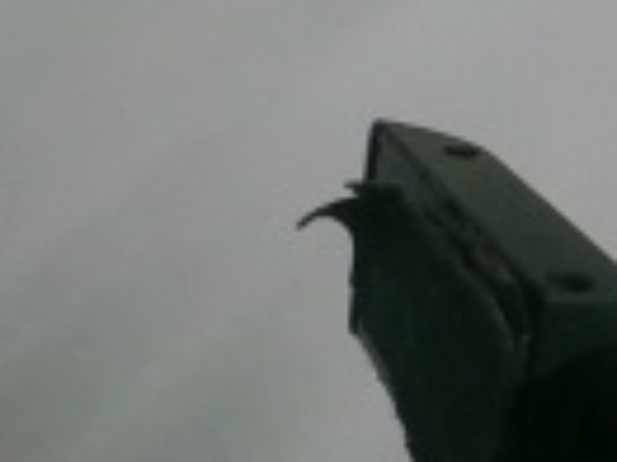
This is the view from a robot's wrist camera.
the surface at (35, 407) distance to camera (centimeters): 15.3
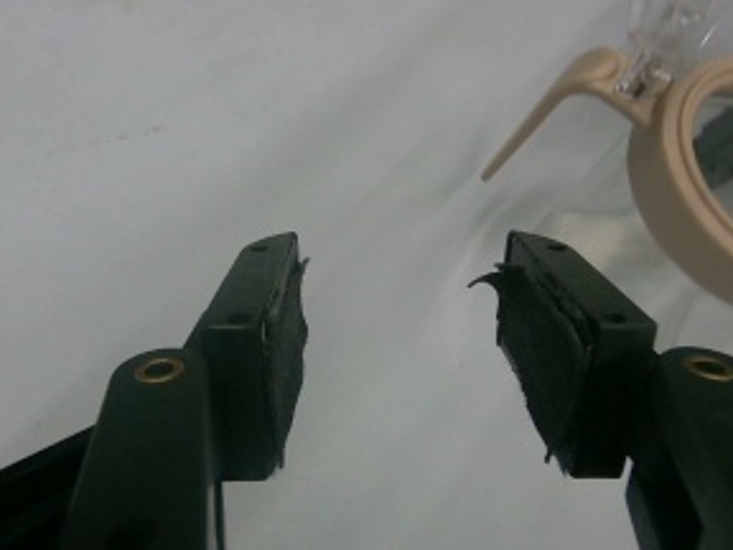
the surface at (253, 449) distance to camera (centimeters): 8.2
